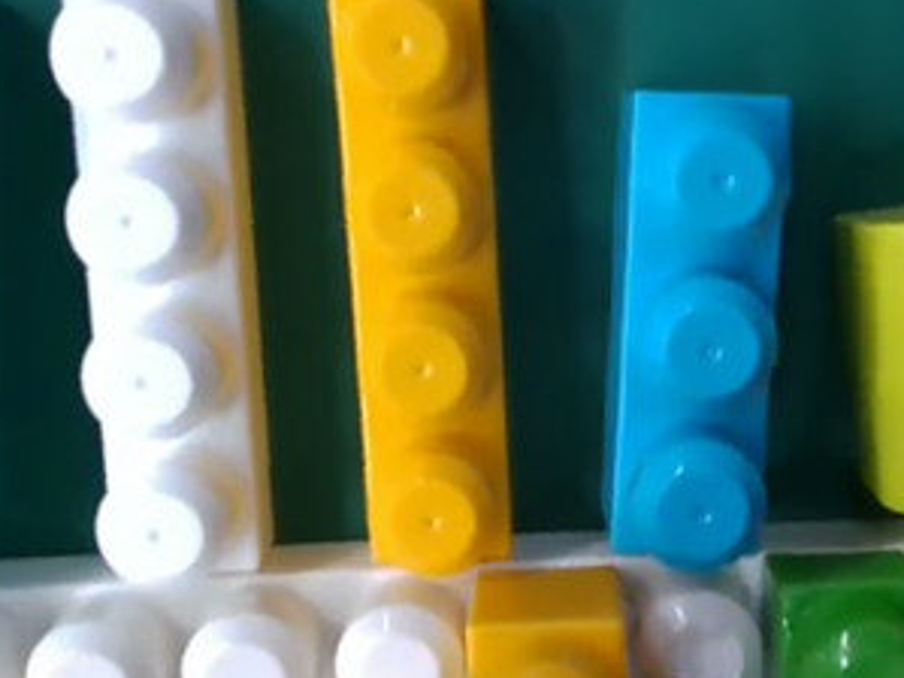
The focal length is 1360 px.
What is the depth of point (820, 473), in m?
0.33
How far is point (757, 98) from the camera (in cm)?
26.9
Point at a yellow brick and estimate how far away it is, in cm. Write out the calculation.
Location: (406, 13)
Edges: (352, 276), (494, 265)
Apparent span = √((494 - 352)² + (276 - 265)²) = 142 px
Real span ≈ 3.0 cm
Depth = focal length × real span / apparent span = 1360 × 3.0 / 142 = 28.7 cm
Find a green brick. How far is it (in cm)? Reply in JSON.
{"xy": [848, 600], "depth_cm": 28.6}
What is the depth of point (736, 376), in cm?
26.0
